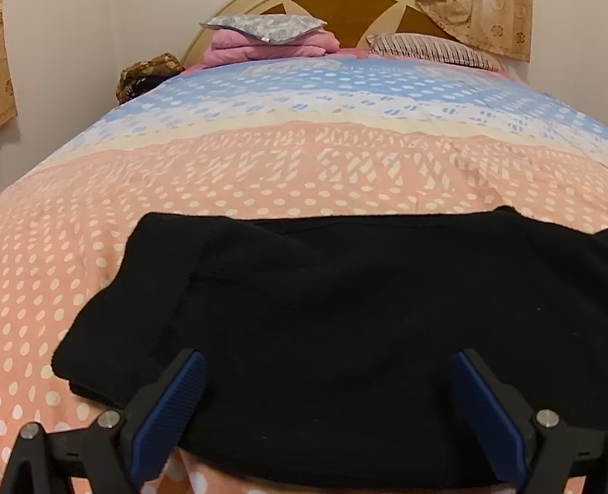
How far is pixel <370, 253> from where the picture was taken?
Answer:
0.17m
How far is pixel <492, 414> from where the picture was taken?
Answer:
0.07m
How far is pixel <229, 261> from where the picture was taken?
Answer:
0.17m
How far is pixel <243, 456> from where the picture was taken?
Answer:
0.10m
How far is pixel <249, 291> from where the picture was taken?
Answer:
0.15m
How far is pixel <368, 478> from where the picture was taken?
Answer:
0.09m
